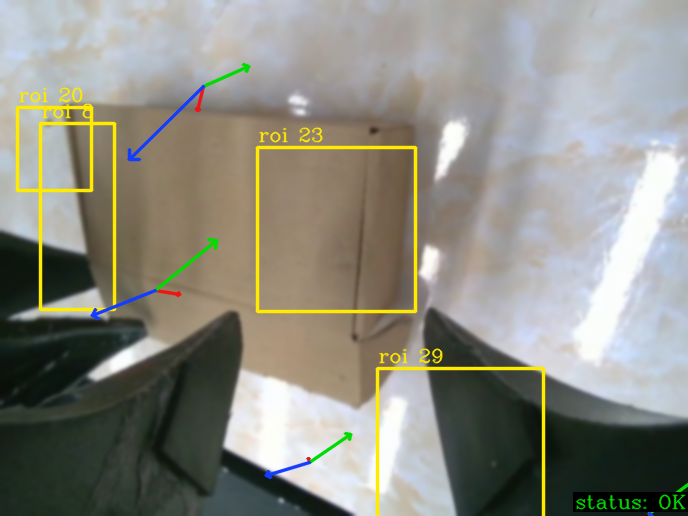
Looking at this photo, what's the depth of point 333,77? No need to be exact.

Maybe 21 centimetres.

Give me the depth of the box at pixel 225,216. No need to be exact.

I'd say 20 centimetres.

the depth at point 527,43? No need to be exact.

Somewhere near 18 centimetres.

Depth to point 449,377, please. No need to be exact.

Point 449,377 sits about 11 centimetres away.

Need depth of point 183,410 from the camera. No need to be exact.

Roughly 9 centimetres.

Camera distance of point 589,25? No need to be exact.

Roughly 17 centimetres.

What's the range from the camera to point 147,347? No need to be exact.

About 34 centimetres from the camera.

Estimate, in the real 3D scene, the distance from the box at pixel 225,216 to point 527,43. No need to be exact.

It comes to 15 centimetres.

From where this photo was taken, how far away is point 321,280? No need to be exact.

Approximately 19 centimetres.

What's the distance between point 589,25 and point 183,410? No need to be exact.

They're about 20 centimetres apart.

